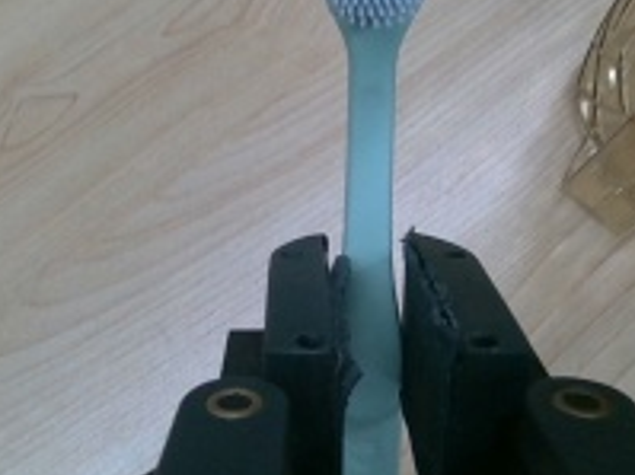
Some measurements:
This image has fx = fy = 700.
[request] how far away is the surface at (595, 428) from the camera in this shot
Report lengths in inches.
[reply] About 2.7 in
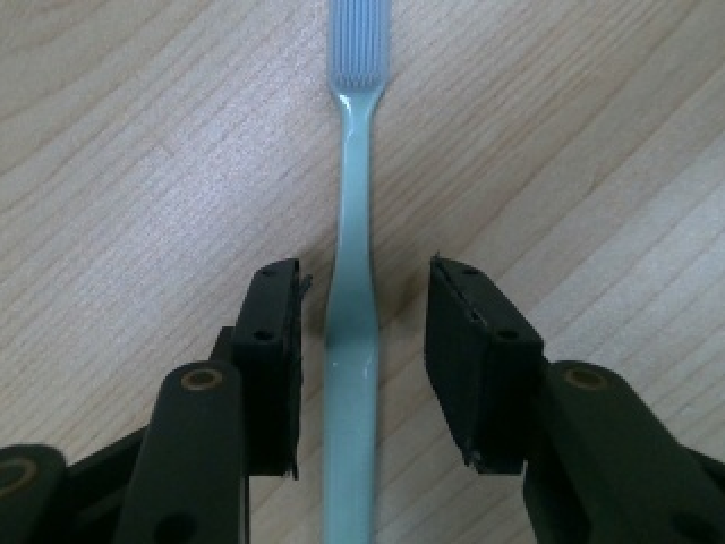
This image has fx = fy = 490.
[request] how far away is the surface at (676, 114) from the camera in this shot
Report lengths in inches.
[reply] About 4.3 in
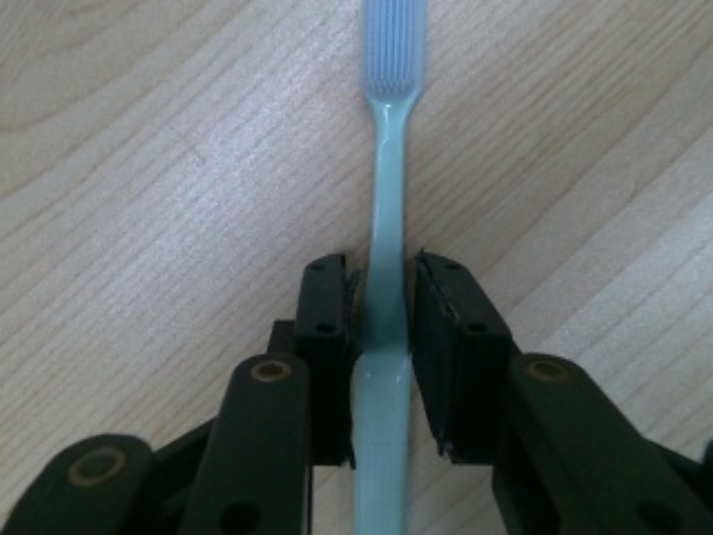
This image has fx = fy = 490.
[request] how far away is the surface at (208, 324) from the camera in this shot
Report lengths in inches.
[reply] About 4.5 in
